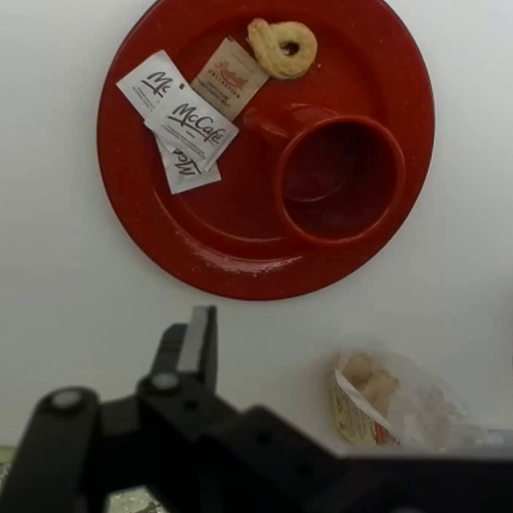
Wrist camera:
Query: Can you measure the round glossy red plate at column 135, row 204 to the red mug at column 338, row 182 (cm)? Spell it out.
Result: Seventeen centimetres
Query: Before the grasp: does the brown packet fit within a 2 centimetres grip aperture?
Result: No
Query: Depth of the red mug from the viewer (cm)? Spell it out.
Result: Forty-five centimetres
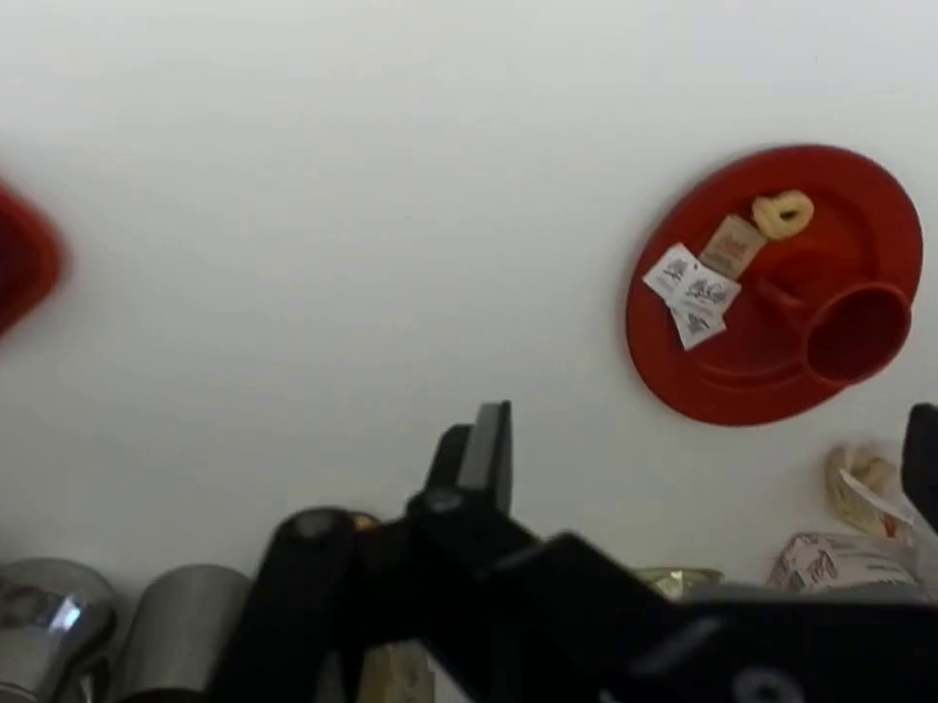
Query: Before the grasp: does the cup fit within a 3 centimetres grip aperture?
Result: No
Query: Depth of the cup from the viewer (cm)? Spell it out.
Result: Sixty centimetres
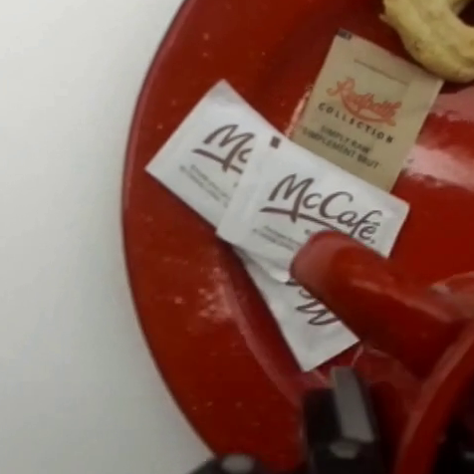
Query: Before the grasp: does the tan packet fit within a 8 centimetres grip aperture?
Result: Yes
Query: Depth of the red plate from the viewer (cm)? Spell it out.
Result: Twenty-six centimetres
